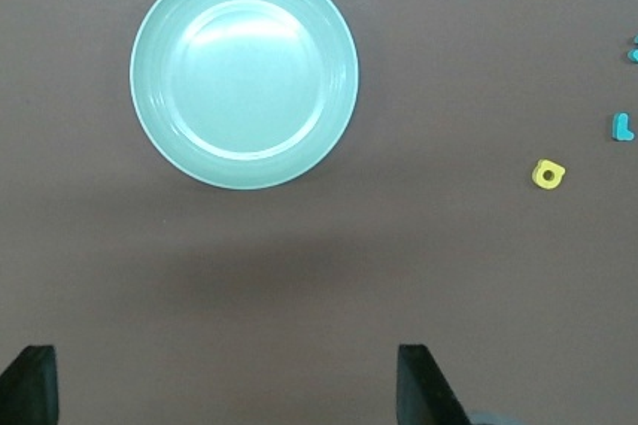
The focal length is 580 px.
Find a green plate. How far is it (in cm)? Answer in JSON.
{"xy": [245, 73], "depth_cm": 52.1}
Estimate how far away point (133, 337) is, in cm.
55.6
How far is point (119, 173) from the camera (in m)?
0.535
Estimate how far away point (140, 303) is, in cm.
55.1
